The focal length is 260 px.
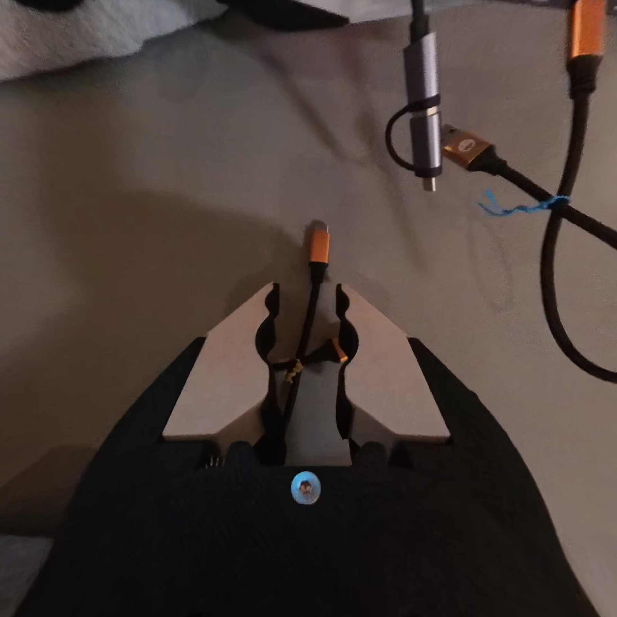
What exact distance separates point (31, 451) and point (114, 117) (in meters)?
0.206

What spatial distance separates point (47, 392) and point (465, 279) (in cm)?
25.7

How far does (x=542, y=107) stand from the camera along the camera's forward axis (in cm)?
20.0

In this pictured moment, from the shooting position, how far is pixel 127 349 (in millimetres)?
149

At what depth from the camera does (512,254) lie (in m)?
0.177

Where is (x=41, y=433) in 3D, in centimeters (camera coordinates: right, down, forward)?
(-14.3, 6.7, 13.8)

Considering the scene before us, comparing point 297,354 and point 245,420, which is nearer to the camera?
point 245,420

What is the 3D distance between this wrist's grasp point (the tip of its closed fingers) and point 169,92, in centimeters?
16.8

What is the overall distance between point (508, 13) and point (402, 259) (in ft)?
0.781

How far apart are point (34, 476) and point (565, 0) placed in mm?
316

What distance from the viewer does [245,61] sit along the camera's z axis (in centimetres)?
18.7

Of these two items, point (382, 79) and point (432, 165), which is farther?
point (382, 79)

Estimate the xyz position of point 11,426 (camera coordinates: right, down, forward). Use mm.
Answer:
(-158, 63, 138)

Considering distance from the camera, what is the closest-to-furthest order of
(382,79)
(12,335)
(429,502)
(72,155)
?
(429,502), (12,335), (72,155), (382,79)

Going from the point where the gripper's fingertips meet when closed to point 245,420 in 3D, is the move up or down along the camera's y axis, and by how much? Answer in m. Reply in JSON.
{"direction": "down", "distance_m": 0.043}

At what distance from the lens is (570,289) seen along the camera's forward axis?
0.576 ft

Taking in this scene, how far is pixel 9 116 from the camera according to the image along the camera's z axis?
0.547 ft

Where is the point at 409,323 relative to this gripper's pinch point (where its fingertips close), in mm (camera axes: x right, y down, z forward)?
(64, 23, 11)

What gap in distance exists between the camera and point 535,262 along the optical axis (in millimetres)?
177

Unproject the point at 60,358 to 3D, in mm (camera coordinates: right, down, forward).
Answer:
(-139, 28, 145)

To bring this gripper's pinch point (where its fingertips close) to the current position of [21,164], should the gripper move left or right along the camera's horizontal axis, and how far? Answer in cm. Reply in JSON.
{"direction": "left", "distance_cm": 17.9}

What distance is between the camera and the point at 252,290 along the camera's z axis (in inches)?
6.31

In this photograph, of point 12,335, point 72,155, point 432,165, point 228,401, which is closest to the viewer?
point 228,401

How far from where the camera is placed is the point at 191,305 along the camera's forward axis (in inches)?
6.13

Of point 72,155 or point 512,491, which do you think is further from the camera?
point 72,155

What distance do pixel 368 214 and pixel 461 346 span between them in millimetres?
104

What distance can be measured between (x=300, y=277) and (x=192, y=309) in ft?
0.224
